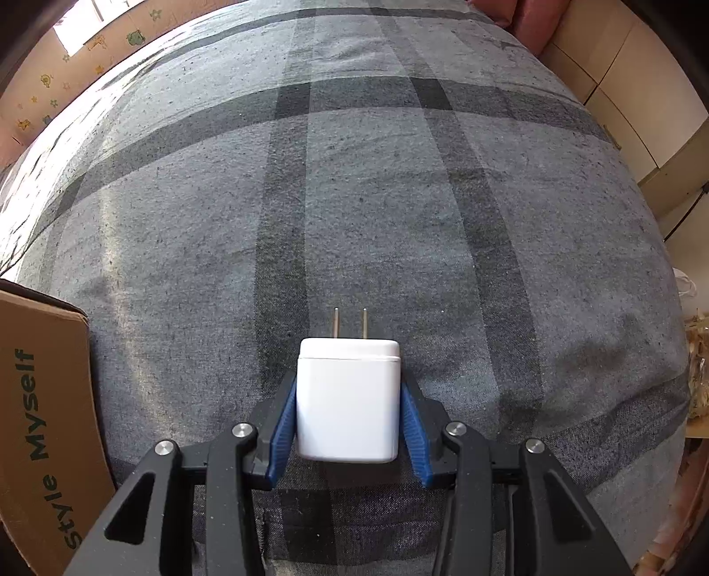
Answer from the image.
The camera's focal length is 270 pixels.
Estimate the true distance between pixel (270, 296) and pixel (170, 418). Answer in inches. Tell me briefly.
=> Best guess: 3.8 inches.
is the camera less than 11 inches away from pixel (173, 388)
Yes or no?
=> yes
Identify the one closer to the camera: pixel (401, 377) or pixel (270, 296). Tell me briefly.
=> Pixel (401, 377) is in front.
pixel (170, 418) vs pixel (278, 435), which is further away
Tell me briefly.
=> I'd go with pixel (170, 418).
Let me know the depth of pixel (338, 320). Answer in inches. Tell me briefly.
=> 5.2 inches.
